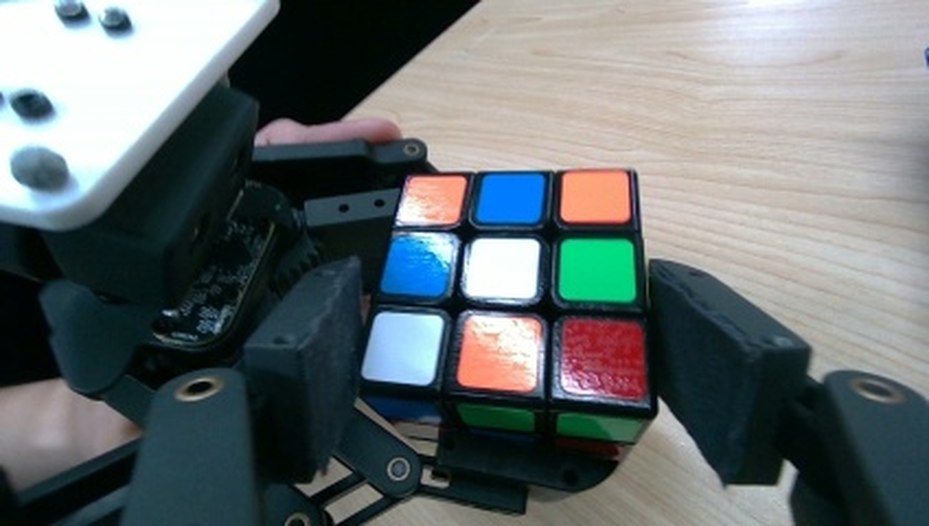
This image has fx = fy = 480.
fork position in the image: Fork not visible
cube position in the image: (509,296)
